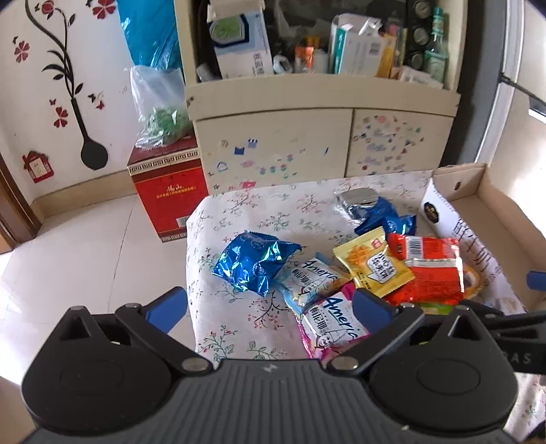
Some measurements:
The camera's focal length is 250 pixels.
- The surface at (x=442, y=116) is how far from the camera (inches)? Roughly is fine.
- 16 inches.
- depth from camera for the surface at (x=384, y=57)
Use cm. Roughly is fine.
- 34 centimeters.
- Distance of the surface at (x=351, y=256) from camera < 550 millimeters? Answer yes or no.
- Yes.
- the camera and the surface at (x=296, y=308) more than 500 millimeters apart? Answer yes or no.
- No.
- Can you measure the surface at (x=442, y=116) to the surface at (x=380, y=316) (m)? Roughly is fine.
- 0.52 meters.
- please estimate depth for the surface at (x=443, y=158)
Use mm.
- 549 millimeters.
